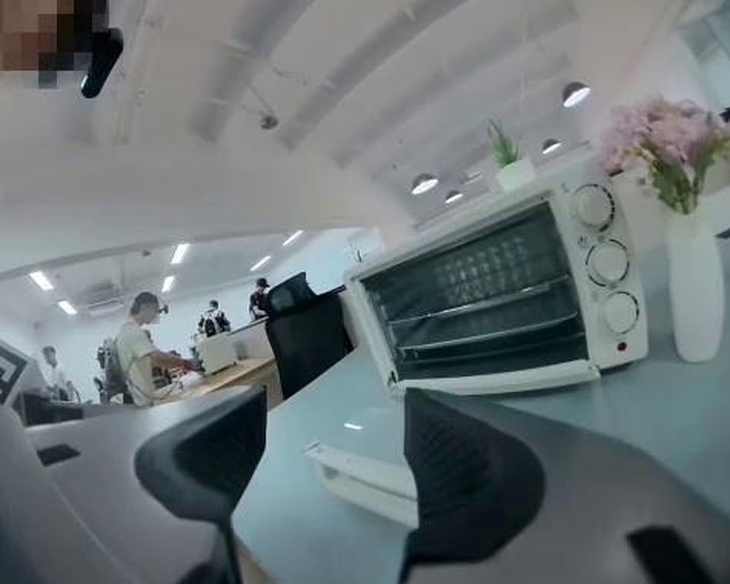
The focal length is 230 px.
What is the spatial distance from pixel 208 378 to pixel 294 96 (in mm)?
3324

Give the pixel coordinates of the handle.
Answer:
(363,481)

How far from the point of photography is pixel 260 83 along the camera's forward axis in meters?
1.923

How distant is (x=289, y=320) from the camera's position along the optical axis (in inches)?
45.41

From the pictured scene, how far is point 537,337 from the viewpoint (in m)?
0.326

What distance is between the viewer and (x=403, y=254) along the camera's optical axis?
0.355 m

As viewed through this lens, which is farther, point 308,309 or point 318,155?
point 318,155

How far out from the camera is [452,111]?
10.751 ft

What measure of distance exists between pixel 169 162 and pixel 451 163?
16.930 feet

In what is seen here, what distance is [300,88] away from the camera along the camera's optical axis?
2251 mm

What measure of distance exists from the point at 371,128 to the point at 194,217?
3.129m

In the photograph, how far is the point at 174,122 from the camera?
5.796 feet

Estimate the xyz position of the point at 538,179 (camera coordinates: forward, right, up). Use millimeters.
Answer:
(226, 207, 127)

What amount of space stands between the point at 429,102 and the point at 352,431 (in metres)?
4.330

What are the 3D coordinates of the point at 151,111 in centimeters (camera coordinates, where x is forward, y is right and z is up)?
(143.6, -223.9, 194.7)

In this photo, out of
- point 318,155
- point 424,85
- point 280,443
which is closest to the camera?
point 280,443

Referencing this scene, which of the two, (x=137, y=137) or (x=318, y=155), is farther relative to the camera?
(x=318, y=155)

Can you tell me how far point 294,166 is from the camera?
3.469 m
